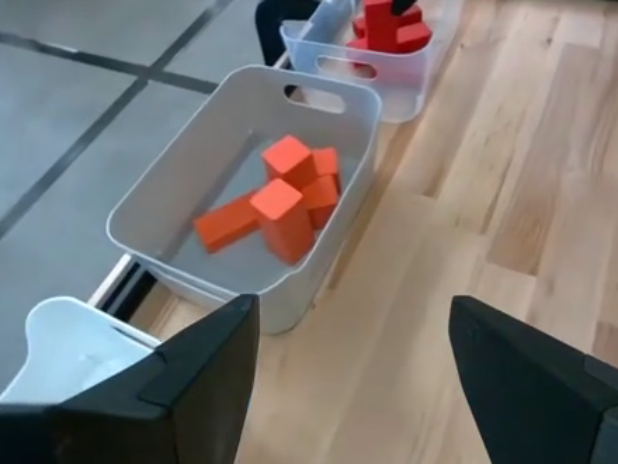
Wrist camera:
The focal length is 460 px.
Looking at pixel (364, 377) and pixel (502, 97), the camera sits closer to pixel (364, 377).
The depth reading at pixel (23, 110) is 197cm.
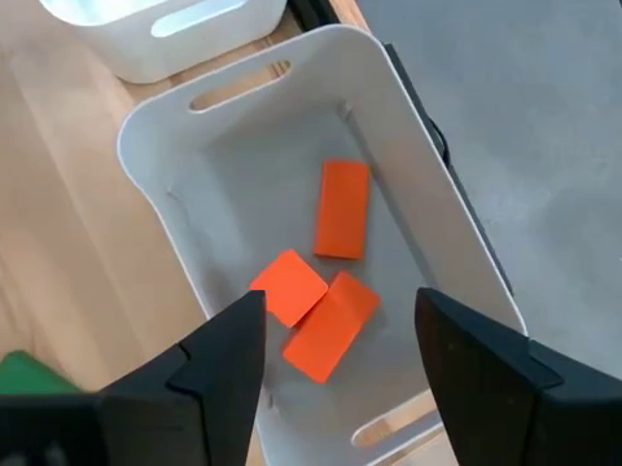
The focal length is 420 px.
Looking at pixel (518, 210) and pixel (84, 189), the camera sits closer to pixel (84, 189).
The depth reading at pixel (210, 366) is 7cm.
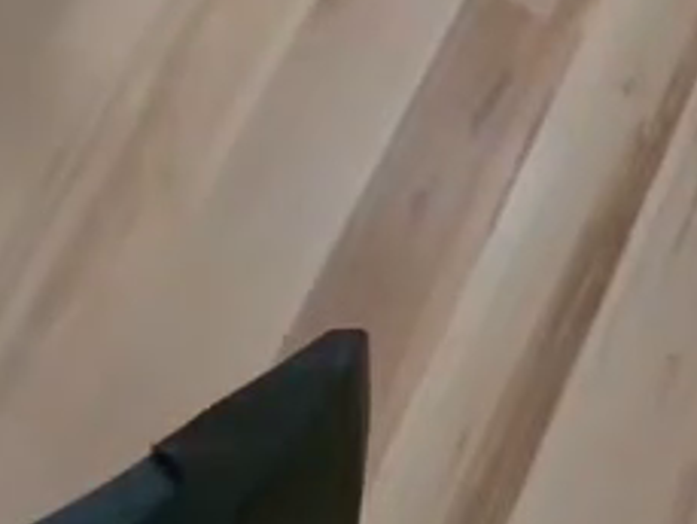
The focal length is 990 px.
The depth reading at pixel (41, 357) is 30cm.
